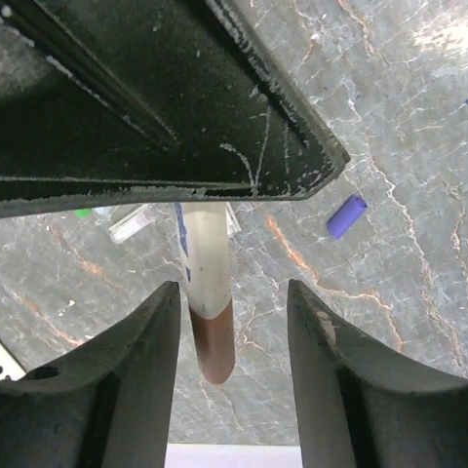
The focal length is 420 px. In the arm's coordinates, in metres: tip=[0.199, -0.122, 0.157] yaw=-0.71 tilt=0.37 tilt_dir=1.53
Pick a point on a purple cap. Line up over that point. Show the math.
Purple cap: pixel (348, 214)
Where the gripper would land: (288, 137)
Gap right in the picture ≈ 0.044 m
Gap up in the picture ≈ -0.048 m
Picture right, in the arm's axes = (cos(yaw), sin(yaw)) = (cos(-0.71), sin(-0.71)) = (0.758, -0.652)
Picture up, in the arm's axes = (-sin(yaw), cos(yaw)) = (0.652, 0.758)
Move = gap right × picture right + gap up × picture up = 0.044 × (0.758, -0.652) + (-0.048) × (0.652, 0.758) = (0.002, -0.065) m
Target = tip + move = (0.199, -0.122) + (0.002, -0.065) = (0.201, -0.187) m
Distance to move = √(0.002² + (-0.065)²) = 0.065 m
Lined up already (within 0.02 m)? 0.065 ≥ 0.02, so no
